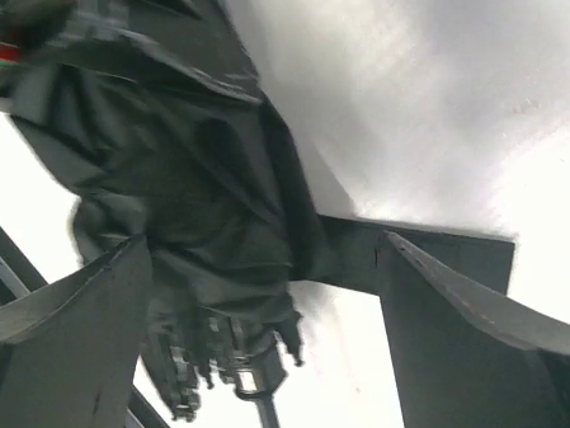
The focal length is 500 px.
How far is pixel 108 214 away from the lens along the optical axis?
14.6 centimetres

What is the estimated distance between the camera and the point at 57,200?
0.802 ft

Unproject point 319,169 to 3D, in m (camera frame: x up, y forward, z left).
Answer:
(0.018, 0.199, -0.014)

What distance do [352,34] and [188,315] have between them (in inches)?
4.51

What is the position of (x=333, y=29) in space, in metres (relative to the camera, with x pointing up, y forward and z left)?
(0.069, 0.181, -0.018)

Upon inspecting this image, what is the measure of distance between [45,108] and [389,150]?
0.120 m

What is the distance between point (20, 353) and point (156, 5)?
0.092 meters

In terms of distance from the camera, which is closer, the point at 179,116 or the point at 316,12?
the point at 179,116

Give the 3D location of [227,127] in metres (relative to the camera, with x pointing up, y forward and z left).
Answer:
(0.026, 0.147, 0.017)

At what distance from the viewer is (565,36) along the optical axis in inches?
6.31

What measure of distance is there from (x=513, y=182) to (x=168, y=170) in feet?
0.397

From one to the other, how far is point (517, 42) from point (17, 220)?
24.6 centimetres

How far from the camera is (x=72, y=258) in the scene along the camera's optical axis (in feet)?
0.829

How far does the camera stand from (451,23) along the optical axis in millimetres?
169

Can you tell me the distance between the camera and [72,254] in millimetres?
252

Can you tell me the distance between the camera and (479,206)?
0.185 meters

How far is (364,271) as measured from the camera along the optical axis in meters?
0.205

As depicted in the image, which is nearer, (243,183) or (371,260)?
(243,183)

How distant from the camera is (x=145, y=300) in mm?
140

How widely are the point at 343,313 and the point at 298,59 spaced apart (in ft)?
0.351

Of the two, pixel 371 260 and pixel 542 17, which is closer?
pixel 542 17
